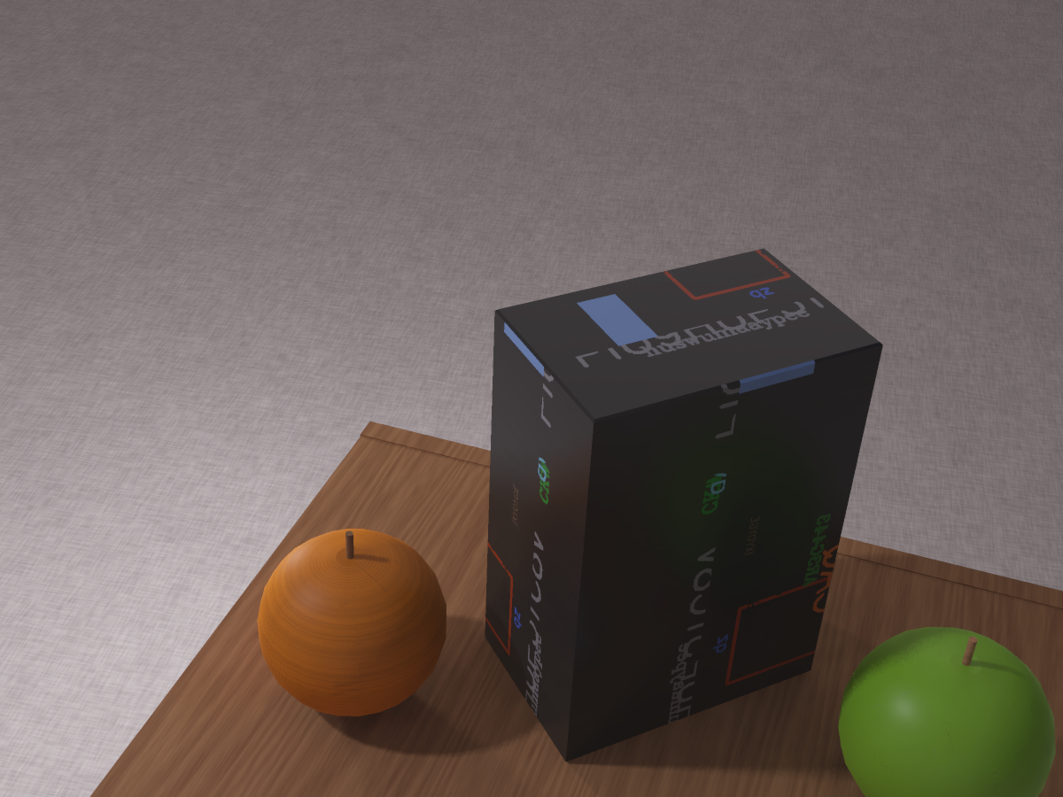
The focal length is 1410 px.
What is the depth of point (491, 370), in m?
1.561
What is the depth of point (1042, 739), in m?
0.428
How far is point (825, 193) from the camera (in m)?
1.945
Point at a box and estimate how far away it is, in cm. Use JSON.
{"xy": [668, 491], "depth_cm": 42.1}
